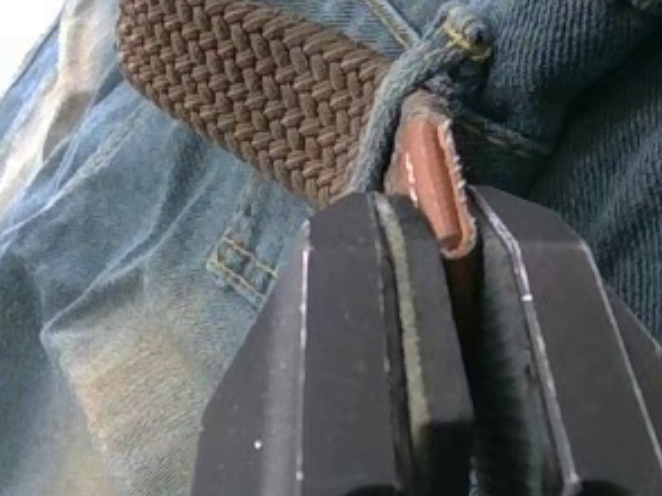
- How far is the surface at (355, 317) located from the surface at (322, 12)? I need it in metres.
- I get 0.127 m.
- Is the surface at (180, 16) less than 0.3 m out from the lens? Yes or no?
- yes
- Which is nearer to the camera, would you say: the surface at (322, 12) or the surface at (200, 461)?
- That's the surface at (200, 461).
